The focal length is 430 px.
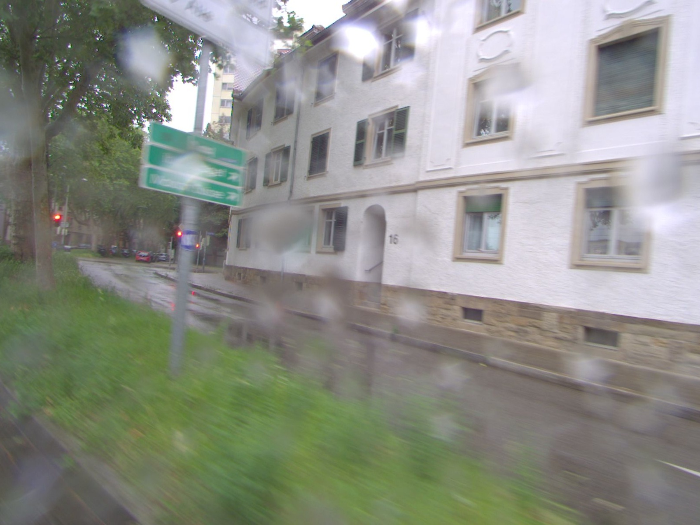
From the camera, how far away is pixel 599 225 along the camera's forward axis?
9.21m

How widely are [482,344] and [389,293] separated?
5099 millimetres

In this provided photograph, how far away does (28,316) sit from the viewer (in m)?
5.94

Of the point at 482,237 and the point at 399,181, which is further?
the point at 399,181

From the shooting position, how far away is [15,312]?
6312mm

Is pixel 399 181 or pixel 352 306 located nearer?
pixel 399 181

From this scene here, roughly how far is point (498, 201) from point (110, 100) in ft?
29.3

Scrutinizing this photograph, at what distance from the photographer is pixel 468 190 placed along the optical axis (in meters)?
11.2

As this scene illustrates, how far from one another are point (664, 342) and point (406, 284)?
6822mm

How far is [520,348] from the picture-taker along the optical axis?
845 cm

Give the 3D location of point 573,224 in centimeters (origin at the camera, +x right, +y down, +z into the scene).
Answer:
(484, -79, 908)

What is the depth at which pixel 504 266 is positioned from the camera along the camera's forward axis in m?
10.2

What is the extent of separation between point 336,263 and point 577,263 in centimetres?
880

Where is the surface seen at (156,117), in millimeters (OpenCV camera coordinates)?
(-1767, -1273, 4123)

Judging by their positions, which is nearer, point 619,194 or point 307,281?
point 619,194

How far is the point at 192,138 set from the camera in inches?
170

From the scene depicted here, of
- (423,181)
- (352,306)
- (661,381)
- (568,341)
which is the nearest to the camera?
(661,381)

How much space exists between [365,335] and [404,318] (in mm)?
2765

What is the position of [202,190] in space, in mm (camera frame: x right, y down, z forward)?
(-1448, -677, 4388)

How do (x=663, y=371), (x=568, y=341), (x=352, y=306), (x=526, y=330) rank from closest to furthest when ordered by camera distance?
(x=663, y=371) < (x=568, y=341) < (x=526, y=330) < (x=352, y=306)

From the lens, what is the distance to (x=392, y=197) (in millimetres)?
13750

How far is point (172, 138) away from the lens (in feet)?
13.9

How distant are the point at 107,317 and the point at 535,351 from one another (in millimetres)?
7502
